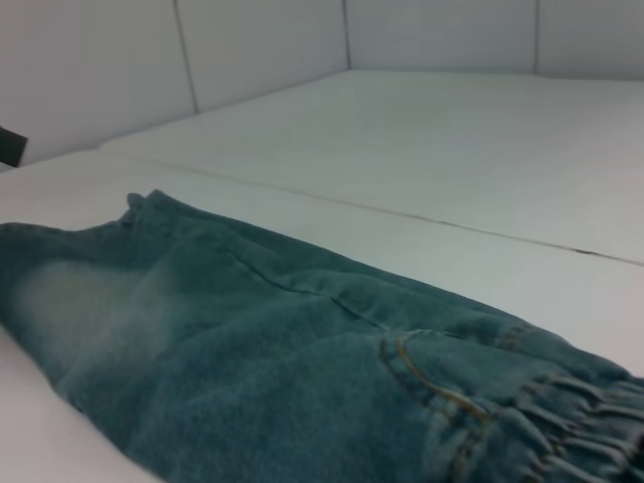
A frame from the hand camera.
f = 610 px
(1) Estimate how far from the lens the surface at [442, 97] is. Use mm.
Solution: About 956 mm
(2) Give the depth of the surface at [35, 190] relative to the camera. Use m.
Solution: About 0.693 m
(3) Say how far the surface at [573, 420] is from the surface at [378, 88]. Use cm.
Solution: About 92.7 cm
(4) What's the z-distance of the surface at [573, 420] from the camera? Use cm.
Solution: About 20.8 cm
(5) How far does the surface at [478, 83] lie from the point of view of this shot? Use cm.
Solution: About 102.7 cm
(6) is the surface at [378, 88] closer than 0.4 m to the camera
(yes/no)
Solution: No
